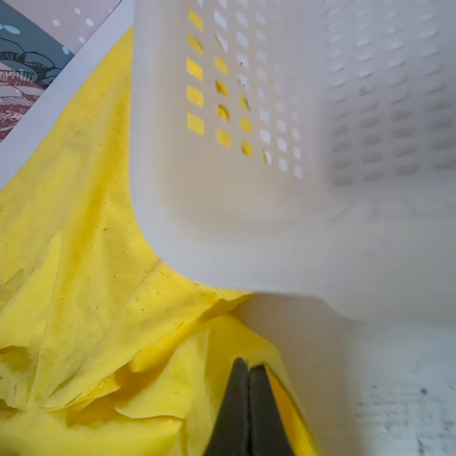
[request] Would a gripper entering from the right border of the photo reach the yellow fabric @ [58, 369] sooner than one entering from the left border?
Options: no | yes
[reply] no
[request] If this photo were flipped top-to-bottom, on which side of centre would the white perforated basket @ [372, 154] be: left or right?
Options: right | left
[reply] right
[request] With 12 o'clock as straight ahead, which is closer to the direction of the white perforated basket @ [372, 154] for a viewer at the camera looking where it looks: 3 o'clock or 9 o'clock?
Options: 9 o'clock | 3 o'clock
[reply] 3 o'clock
